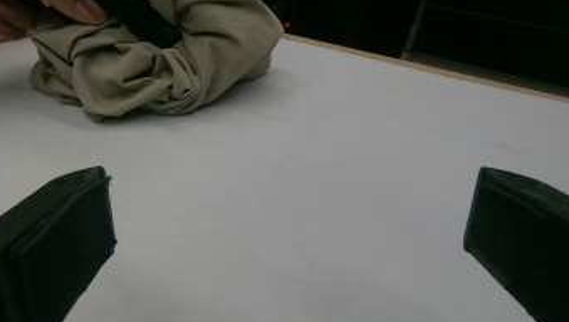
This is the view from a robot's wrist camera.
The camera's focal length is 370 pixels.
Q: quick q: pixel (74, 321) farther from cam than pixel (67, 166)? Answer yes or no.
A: no
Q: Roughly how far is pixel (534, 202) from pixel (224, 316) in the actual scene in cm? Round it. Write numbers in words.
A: eleven centimetres
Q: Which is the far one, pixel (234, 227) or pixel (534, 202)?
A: pixel (234, 227)
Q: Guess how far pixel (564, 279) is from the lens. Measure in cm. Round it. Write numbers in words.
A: seven centimetres
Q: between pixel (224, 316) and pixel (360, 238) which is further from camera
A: pixel (360, 238)
